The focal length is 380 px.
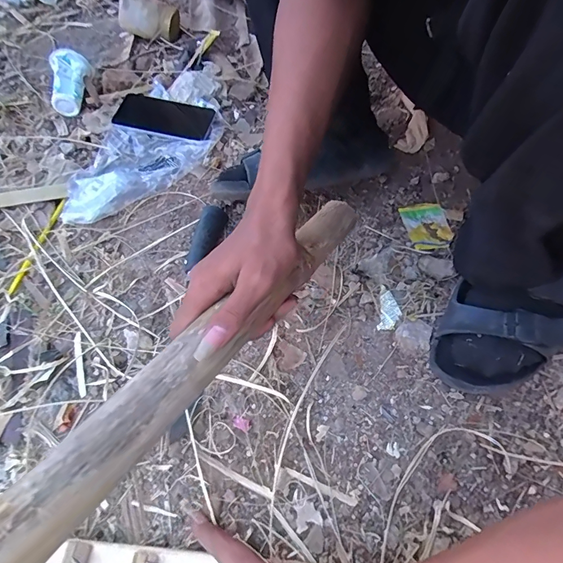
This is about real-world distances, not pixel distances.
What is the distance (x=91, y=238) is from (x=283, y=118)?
34.9 cm

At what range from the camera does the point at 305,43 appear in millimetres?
310

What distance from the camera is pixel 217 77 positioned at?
2.312 feet

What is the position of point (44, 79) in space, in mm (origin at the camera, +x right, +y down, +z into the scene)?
(-446, -380, 728)

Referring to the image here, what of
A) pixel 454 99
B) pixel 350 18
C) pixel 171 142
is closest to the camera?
pixel 350 18

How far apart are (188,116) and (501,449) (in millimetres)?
800

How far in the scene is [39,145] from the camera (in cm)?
64.8

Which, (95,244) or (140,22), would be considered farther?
(140,22)

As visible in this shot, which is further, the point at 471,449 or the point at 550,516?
the point at 471,449

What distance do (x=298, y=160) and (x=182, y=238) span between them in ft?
0.867

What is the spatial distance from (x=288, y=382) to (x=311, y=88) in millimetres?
285

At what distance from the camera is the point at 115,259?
511 mm

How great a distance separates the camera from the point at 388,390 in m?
0.404

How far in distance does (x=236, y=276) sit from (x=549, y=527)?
237 mm

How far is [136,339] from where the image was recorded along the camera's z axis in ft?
1.421

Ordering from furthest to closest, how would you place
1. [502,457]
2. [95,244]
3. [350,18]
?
[95,244] → [502,457] → [350,18]

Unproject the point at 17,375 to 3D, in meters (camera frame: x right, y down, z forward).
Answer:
(-0.284, 0.102, 0.409)

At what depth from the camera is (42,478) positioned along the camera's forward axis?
0.192 metres

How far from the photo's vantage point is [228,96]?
0.697 m

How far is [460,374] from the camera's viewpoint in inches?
15.07

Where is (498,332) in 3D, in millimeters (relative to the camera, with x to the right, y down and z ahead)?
(216, 52, 381)

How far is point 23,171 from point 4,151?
57mm

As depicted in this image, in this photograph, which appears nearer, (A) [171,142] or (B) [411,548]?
(B) [411,548]
